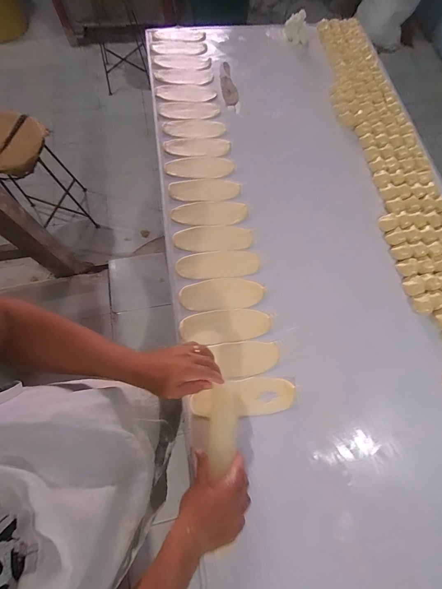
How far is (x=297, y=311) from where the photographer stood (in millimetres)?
670

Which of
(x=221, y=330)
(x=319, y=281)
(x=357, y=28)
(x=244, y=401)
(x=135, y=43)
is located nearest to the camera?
(x=244, y=401)

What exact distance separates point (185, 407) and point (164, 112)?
0.81 m

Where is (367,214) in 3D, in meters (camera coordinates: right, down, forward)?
(0.389, -0.212, 0.739)

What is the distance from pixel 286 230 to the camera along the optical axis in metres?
0.70

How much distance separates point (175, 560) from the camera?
0.38m

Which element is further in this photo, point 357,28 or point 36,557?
point 357,28

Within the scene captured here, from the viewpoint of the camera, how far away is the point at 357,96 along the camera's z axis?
0.87 m

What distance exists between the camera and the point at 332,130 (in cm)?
80.1

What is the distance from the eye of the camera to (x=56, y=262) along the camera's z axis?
4.313 ft

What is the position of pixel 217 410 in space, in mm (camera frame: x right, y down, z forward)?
(-7, 224, 540)

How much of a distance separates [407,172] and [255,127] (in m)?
0.45

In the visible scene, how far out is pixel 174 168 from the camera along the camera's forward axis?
2.473 feet

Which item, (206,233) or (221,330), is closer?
(221,330)

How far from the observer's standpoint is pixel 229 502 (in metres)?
0.42

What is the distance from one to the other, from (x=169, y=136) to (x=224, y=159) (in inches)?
6.86

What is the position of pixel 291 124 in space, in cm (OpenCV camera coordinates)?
(20.2, -49.0, 80.2)

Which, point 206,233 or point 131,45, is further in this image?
point 131,45

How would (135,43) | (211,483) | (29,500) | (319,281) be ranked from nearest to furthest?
1. (29,500)
2. (211,483)
3. (319,281)
4. (135,43)

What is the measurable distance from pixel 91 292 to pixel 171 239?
0.92 metres

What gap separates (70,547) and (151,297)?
126.6cm

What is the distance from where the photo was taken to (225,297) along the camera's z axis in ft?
2.10

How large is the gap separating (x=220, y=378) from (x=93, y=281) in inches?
46.63
